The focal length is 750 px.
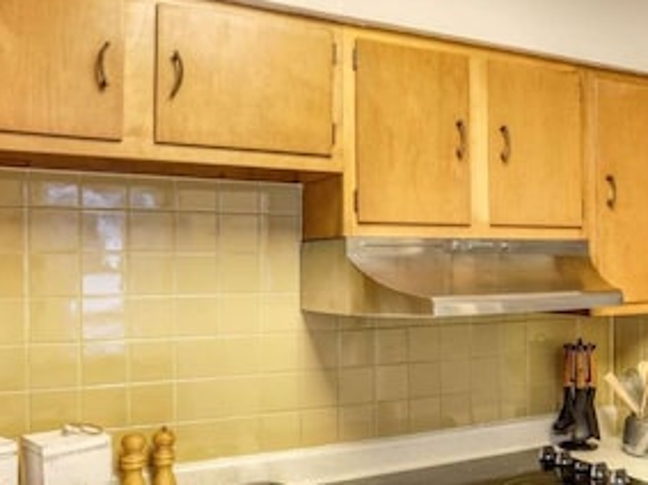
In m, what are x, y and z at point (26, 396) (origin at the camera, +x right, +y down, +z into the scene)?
(-0.70, 0.38, 1.94)

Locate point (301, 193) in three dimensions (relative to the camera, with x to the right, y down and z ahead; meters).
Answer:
(-0.06, -0.14, 2.20)

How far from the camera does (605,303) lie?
6.49 ft

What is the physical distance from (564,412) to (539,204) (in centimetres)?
78

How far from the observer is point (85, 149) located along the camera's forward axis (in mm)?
1708

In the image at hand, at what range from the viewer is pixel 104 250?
6.64 feet

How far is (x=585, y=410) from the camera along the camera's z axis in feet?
7.86

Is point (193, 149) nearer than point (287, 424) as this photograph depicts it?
Yes

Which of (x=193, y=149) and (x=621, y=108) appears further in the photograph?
(x=621, y=108)

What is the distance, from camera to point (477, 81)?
207cm

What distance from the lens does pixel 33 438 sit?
1.84 m

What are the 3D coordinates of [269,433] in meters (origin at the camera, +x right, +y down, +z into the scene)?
(-0.15, 0.54, 2.13)

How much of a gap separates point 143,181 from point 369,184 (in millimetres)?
590

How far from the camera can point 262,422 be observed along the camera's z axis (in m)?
2.12

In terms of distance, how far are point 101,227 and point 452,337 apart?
1.06m

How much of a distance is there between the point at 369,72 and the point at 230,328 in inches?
30.6

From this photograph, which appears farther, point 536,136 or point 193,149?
point 536,136

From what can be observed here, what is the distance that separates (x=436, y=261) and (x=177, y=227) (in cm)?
69

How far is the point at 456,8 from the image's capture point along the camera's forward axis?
202 centimetres

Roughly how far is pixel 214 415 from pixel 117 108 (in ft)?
2.75

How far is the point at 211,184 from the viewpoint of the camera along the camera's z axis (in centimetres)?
213
